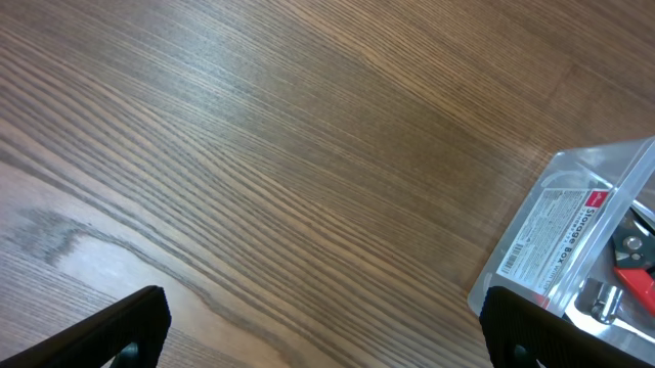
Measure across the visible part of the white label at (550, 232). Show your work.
Physical span ≈ 8.0 cm
Endpoints: (518, 283), (578, 189)
Span in the image = √((578 − 518)² + (283 − 189)²) = 112 px
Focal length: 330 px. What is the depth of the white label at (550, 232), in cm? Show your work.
Distance = focal length × physical span ÷ span in the image = 330 × 8.0 ÷ 112 = 23.6 cm
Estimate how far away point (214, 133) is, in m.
0.269
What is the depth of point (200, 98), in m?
0.266
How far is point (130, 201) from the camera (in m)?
0.267
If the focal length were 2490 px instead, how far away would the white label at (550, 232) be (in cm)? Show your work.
Distance = focal length × physical span ÷ span in the image = 2490 × 8.0 ÷ 112 = 177.9 cm
